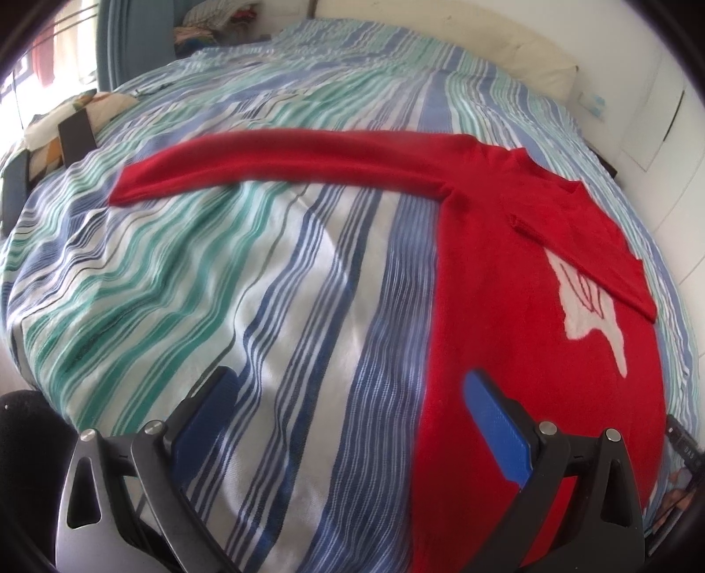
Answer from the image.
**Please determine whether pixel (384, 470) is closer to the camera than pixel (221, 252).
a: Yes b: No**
a

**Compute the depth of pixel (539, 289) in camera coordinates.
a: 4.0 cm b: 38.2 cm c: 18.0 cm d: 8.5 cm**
c

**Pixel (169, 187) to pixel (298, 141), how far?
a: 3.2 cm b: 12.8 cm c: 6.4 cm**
b

